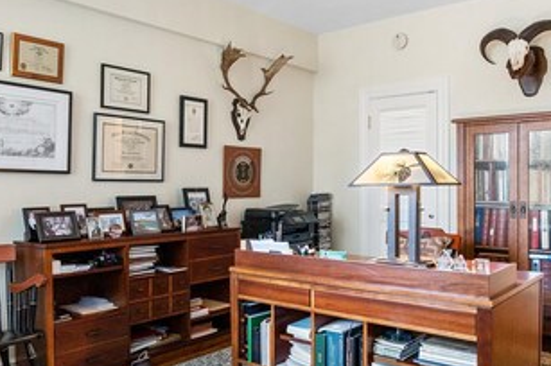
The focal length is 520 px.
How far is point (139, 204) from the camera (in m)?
3.77
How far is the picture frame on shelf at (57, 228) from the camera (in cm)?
311.3
